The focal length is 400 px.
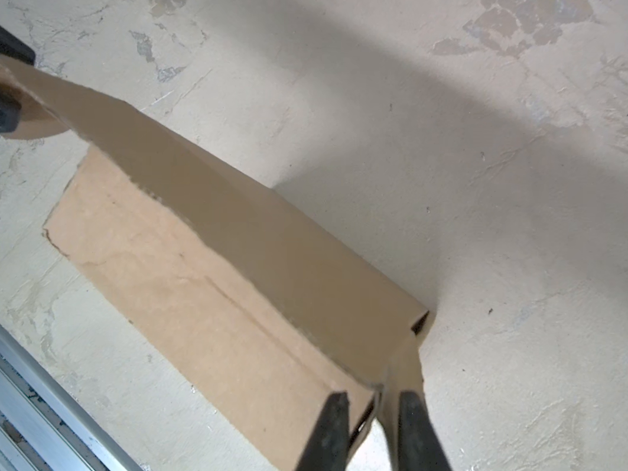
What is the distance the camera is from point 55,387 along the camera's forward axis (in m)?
0.369

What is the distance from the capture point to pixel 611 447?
0.752 ft

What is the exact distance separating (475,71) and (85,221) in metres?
0.256

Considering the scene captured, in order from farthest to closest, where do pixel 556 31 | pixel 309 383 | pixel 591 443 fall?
pixel 556 31
pixel 591 443
pixel 309 383

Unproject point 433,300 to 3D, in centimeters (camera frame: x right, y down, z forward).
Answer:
(8.4, 4.1, 27.2)

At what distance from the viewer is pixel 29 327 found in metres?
0.384

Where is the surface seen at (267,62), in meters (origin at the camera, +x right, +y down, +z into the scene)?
(-0.037, -0.137, 0.334)

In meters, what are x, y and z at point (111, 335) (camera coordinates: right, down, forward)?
(-0.157, 0.073, 0.357)

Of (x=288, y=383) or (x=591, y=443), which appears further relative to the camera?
(x=591, y=443)

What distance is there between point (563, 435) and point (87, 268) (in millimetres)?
271

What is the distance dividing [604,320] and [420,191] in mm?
141

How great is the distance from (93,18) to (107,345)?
284 millimetres

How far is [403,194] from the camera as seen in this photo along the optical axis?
285 millimetres

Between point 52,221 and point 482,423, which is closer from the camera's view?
point 52,221

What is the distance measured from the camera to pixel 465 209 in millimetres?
269

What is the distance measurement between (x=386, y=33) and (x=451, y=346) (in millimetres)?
226

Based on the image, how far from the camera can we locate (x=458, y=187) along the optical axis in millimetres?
272

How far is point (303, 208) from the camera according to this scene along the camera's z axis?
1.014 feet

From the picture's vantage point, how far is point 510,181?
0.260 metres

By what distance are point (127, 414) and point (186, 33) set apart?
297 mm

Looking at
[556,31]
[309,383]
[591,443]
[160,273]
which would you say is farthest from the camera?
[556,31]

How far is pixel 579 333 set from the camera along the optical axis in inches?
9.42

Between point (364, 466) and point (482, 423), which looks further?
point (364, 466)
